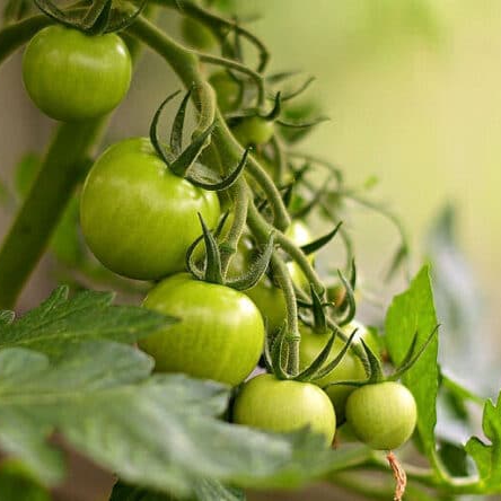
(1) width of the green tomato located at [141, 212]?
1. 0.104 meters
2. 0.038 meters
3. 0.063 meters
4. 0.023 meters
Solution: 2
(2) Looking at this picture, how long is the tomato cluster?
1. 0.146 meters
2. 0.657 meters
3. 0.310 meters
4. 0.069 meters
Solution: 1
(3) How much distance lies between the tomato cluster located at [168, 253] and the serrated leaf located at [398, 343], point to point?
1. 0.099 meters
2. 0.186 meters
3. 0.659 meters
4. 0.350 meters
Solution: 1
